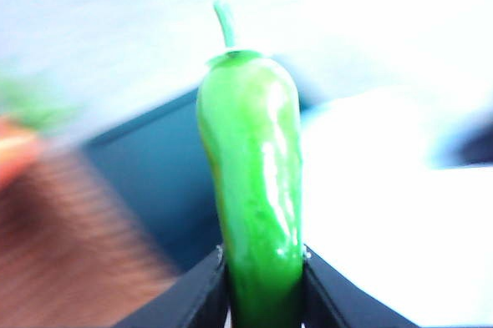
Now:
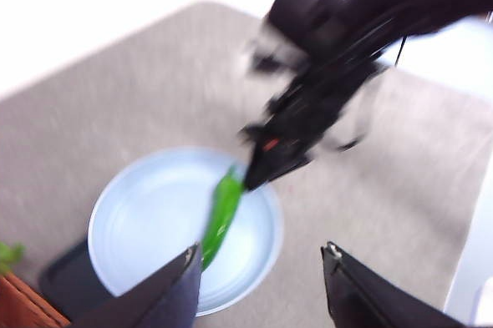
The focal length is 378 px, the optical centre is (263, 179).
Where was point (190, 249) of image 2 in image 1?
moved
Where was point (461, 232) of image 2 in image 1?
out of view
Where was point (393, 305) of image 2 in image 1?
on the gripper
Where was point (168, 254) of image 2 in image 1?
hidden
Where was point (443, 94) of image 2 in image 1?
out of view
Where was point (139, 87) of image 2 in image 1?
out of view
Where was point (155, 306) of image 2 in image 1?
on the gripper
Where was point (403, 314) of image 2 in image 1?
on the gripper
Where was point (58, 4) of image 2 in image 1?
out of view
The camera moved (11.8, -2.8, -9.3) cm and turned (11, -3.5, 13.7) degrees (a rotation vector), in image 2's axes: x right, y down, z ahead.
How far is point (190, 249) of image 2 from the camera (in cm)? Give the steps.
In image 1: it moved, so can't triangulate
Depth ≈ 11.8 cm
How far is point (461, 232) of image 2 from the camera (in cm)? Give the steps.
In image 1: out of view, so can't triangulate
Depth ≈ 55.1 cm
